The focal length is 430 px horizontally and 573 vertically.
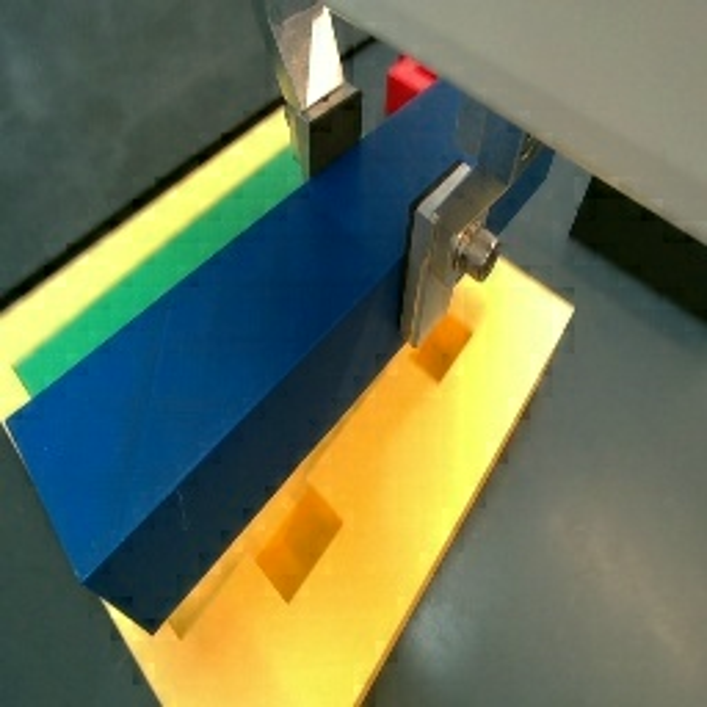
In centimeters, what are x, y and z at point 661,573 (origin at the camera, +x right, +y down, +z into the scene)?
(16.5, 8.5, 22.3)

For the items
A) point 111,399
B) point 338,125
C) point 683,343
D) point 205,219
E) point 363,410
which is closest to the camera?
point 111,399

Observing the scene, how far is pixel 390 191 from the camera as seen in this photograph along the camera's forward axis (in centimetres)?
13.1

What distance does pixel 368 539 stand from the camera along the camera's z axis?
0.175 m

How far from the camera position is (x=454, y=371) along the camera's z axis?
0.214m

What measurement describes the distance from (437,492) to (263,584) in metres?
0.077

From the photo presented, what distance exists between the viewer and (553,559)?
22.6cm

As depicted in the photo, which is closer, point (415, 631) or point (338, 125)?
point (338, 125)

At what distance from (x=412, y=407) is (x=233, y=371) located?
0.394ft

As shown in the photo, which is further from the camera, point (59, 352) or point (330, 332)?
point (59, 352)

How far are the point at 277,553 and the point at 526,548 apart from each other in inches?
5.15

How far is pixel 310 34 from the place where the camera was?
4.73 inches

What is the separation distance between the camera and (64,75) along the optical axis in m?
0.321

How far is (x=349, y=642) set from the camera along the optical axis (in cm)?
15.7

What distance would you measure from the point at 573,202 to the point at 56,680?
1.376 ft

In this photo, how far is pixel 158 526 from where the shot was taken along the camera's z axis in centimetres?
8.7

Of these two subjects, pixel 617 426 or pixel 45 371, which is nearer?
pixel 45 371

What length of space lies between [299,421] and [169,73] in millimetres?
340

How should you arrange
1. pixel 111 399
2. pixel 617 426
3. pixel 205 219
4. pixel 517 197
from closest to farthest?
pixel 111 399
pixel 517 197
pixel 205 219
pixel 617 426

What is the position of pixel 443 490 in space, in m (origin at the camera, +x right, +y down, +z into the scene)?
(0.042, 0.043, 0.185)

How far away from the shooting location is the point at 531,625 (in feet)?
0.692

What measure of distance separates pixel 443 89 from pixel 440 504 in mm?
123

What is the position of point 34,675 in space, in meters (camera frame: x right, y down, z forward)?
(-0.144, 0.111, 0.199)
